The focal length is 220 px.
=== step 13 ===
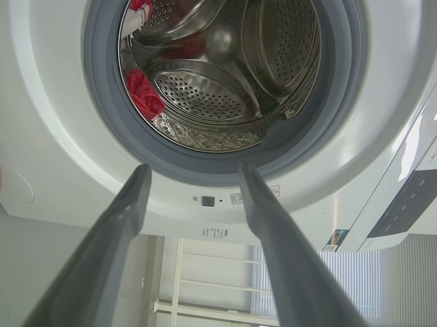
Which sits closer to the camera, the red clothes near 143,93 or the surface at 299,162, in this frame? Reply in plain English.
Comparing the red clothes near 143,93 with the surface at 299,162, the nearer to the camera is the surface at 299,162.
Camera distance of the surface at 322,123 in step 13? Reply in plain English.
The camera sees the surface at 322,123 in step 13 at a depth of 11.9 inches.
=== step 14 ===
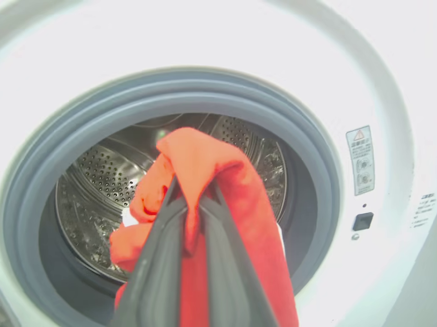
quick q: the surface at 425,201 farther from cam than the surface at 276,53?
Yes
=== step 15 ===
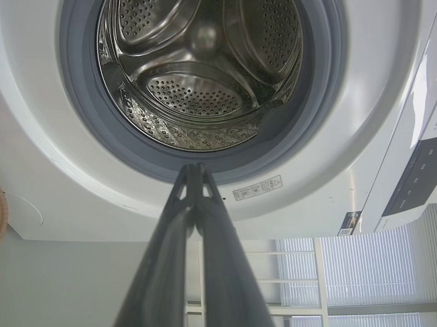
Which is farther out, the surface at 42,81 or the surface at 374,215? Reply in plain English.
In terms of distance to the camera, between the surface at 42,81 and the surface at 374,215 the larger belongs to the surface at 374,215.
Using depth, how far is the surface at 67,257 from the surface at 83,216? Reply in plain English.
The surface at 67,257 and the surface at 83,216 are 13.4 inches apart.
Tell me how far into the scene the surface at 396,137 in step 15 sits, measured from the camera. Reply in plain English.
The surface at 396,137 in step 15 has a depth from the camera of 11.7 inches.
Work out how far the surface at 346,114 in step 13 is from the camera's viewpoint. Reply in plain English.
The surface at 346,114 in step 13 is at a depth of 11.6 inches.
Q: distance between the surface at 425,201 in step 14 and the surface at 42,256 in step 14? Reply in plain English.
The direct distance between the surface at 425,201 in step 14 and the surface at 42,256 in step 14 works out to 16.1 inches.
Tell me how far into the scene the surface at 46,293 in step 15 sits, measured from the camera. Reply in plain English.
The z-distance from the camera to the surface at 46,293 in step 15 is 22.0 inches.
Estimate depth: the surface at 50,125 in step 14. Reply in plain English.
The surface at 50,125 in step 14 lies at roughly 6.0 inches from the camera.
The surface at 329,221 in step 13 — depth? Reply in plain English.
The depth of the surface at 329,221 in step 13 is 14.9 inches.
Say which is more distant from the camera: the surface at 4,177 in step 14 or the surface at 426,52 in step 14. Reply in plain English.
Comparing how far the surface at 4,177 in step 14 and the surface at 426,52 in step 14 are from the camera, the farther is the surface at 426,52 in step 14.
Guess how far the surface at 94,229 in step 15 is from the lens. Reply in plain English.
The surface at 94,229 in step 15 lies at roughly 16.6 inches from the camera.
